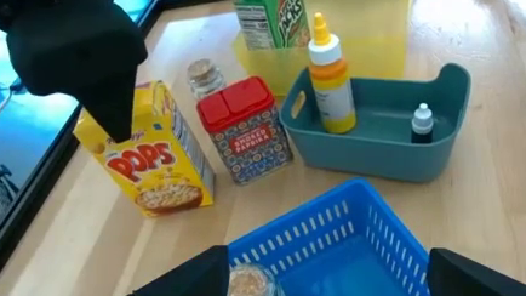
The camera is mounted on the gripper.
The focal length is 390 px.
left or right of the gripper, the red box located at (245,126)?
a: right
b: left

b

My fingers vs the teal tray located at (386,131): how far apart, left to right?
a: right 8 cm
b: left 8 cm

a

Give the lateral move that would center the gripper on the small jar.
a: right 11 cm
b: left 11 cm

b

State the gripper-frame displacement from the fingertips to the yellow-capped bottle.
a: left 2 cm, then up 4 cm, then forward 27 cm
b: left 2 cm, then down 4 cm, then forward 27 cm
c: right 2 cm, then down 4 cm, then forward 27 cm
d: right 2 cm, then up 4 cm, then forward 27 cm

d

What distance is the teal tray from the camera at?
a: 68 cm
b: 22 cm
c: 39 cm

c

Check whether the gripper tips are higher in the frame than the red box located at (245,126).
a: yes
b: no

b

